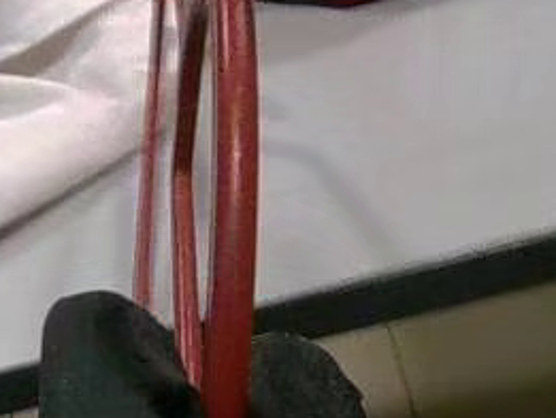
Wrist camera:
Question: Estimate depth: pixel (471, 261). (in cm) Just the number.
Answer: 20.0

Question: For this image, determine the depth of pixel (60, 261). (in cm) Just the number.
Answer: 23.2

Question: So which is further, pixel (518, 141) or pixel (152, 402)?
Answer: pixel (518, 141)

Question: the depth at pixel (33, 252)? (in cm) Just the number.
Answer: 23.7

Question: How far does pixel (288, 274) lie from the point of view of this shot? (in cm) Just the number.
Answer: 20.8

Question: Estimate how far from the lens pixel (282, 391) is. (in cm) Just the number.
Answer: 7.2

